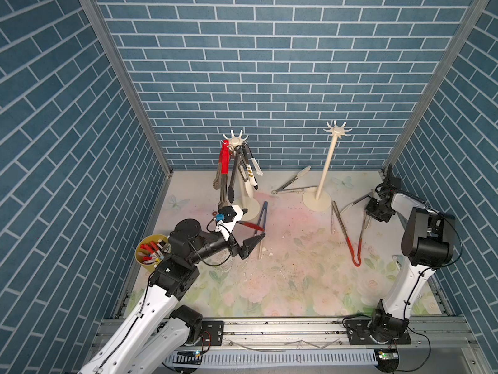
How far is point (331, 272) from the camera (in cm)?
88.7
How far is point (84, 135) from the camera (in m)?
0.698
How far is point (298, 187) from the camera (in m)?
1.156
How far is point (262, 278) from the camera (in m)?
0.869
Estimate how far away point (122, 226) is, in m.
0.875
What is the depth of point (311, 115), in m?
1.017
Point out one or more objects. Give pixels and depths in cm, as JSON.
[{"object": "black silicone tongs", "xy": [241, 153], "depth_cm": 75.9}, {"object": "steel tongs red handles", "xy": [336, 210], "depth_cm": 105.7}]
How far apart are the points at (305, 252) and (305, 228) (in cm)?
11.7
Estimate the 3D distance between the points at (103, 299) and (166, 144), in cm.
70.2
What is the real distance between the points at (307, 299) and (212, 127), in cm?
83.1
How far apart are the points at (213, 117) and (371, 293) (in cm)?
96.5
